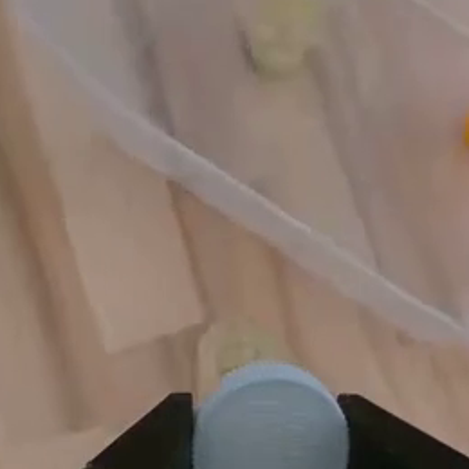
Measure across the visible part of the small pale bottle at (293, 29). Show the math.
Physical size ≈ 2.8 cm
Edge pixels: (253, 16), (317, 37)
Apparent size = √((317 − 253)² + (37 − 16)²) = 67 px
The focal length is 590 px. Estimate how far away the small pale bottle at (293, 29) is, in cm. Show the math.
Depth = focal length × physical size / apparent size = 590 × 2.8 / 67 = 24.7 cm
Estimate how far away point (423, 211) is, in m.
0.235
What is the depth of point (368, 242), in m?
0.233
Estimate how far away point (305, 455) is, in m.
0.092
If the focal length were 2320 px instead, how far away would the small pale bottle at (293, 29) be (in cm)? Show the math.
Depth = focal length × physical size / apparent size = 2320 × 2.8 / 67 = 97.0 cm
